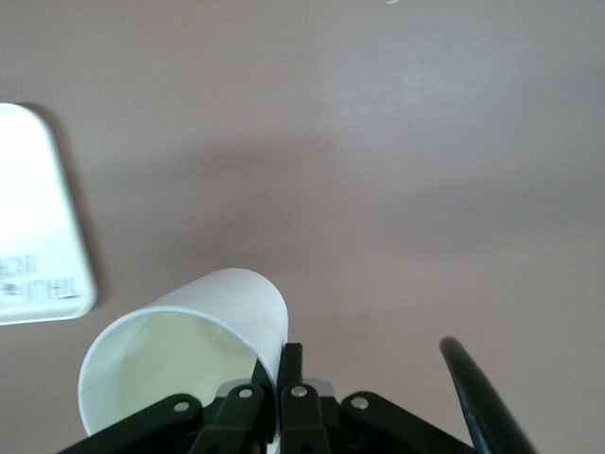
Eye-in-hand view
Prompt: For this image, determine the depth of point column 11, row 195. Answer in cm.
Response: 36.1cm.

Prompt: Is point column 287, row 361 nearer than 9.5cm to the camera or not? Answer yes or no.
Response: No.

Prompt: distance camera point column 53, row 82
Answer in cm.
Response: 33.5cm.

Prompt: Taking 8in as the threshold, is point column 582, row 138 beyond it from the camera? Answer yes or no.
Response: Yes.

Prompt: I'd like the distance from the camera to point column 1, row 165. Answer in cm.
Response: 35.2cm.

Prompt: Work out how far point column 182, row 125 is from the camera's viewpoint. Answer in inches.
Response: 13.5in.

